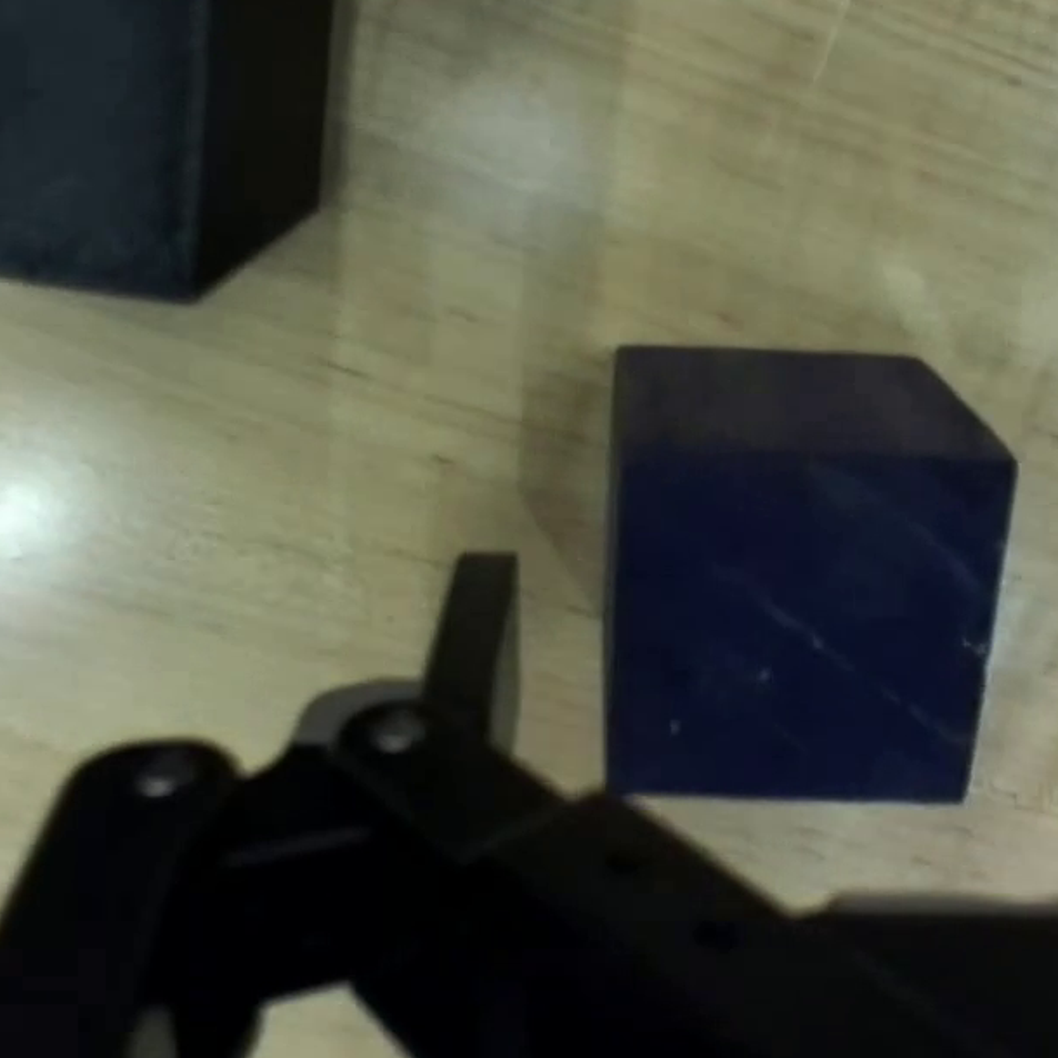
The distance from the camera to the purple block comes out to 16.2 centimetres.
The purple block has a width of 5.0 centimetres.
